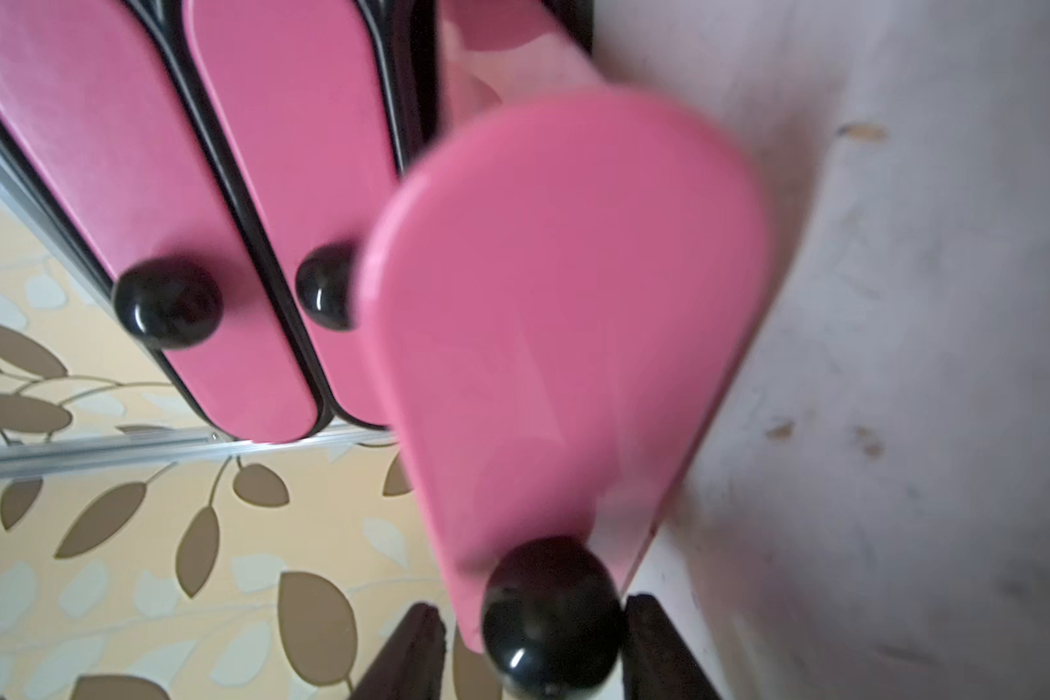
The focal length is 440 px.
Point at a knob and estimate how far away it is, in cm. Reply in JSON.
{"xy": [551, 623], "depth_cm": 7.8}
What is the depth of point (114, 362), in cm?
55.0
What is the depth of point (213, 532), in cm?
60.3
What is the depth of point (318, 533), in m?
0.602
